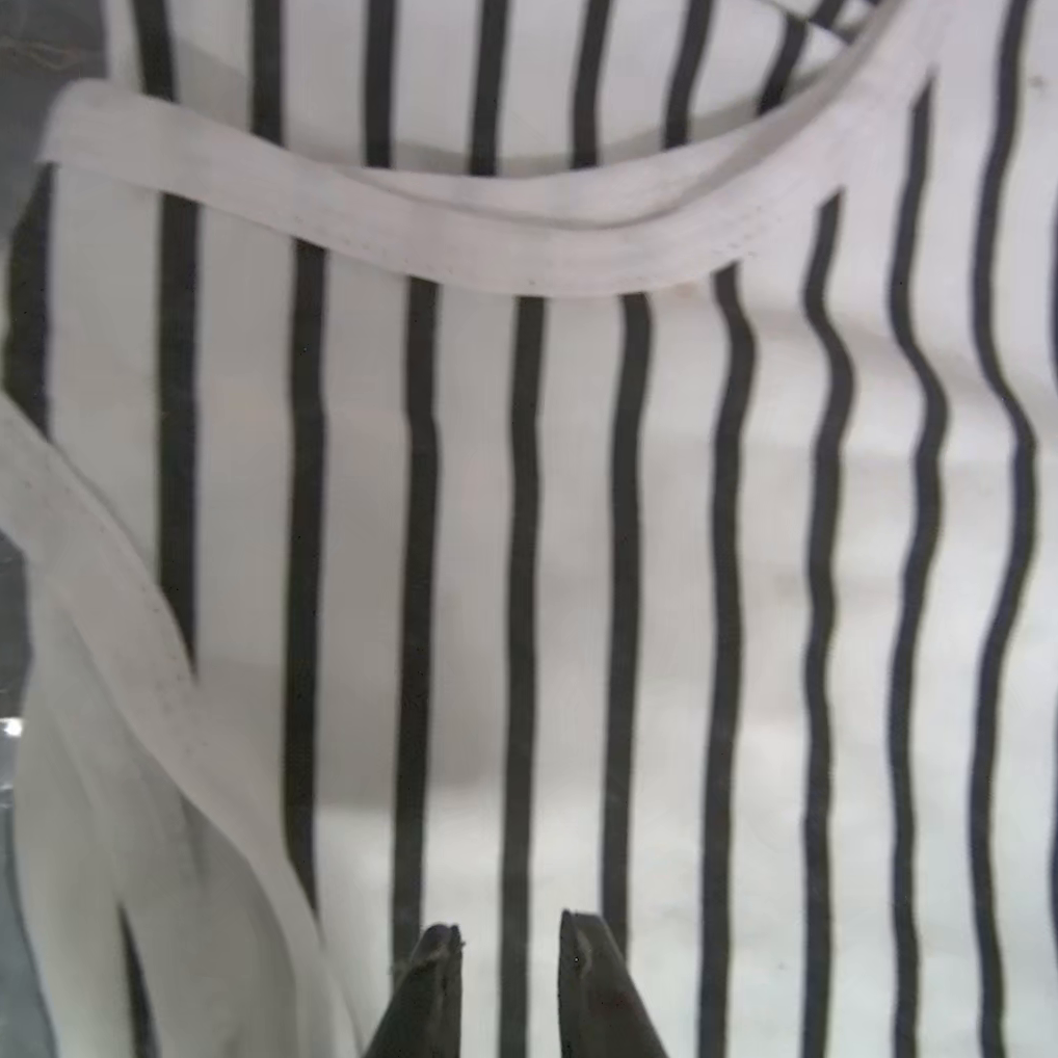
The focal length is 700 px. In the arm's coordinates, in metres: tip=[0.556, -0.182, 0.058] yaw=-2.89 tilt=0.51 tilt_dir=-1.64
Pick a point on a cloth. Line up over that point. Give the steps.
Cloth: pixel (792, 537)
Spot straight below the gripper: (480, 888)
Error right in the picture ≈ 0.058 m
Error up in the picture ≈ 0.058 m
Picture right, in the arm's axes = (cos(yaw), sin(yaw)) = (cos(-2.89), sin(-2.89)) = (-0.969, -0.249)
Picture up, in the arm's axes = (-sin(yaw), cos(yaw)) = (0.249, -0.969)
Move = error right × picture right + error up × picture up = 0.058 × (-0.969, -0.249) + 0.058 × (0.249, -0.969) = (-0.042, -0.071) m
Target = tip + move = (0.556, -0.182) + (-0.042, -0.071) = (0.514, -0.253) m
Length of the move = √((-0.042)² + (-0.071)²) = 0.082 m
Already lined up (within 0.02 m)? 0.082 ≥ 0.02, so no
